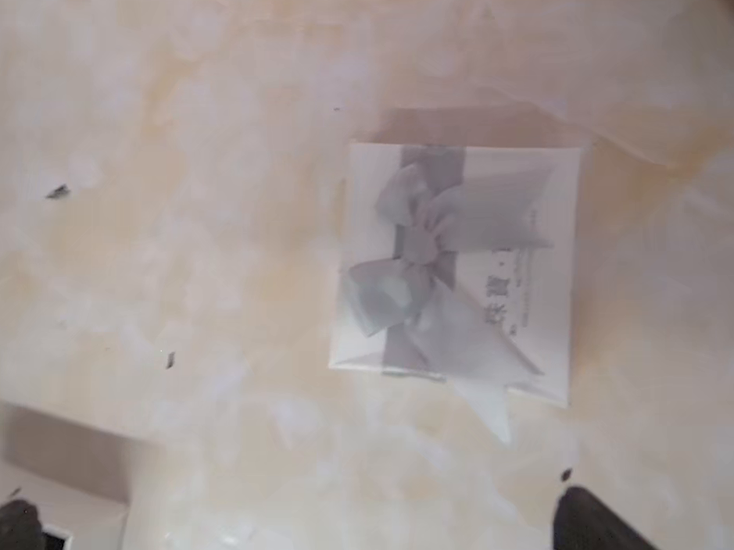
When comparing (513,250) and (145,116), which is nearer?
(513,250)

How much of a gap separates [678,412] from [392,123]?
0.133m

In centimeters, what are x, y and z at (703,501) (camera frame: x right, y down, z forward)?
(10.2, 6.4, 18.5)

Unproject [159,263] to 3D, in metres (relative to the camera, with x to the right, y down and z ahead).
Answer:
(-0.094, -0.005, 0.224)

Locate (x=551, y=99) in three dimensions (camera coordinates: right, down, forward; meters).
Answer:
(0.066, -0.061, 0.199)

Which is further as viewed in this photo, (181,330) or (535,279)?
(181,330)

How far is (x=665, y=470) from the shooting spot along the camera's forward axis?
0.187m

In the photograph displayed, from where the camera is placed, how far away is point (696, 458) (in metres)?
0.186

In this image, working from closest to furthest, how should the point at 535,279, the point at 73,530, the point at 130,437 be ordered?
1. the point at 535,279
2. the point at 73,530
3. the point at 130,437

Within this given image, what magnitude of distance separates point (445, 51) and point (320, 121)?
0.181ft

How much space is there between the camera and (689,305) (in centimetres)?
18.8

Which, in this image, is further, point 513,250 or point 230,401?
point 230,401

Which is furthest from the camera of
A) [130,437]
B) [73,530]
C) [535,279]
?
[130,437]

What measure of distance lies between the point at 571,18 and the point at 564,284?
0.096 m

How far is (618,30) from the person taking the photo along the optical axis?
0.196 meters

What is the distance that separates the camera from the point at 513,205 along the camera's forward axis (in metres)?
0.175

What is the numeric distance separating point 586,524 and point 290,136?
16.6cm

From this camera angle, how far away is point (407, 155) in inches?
7.18

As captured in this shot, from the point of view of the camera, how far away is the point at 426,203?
0.587 ft

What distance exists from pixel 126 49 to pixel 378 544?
0.752ft

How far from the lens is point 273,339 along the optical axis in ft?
0.698

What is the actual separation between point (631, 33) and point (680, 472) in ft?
0.453

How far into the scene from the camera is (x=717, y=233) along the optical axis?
0.188 meters
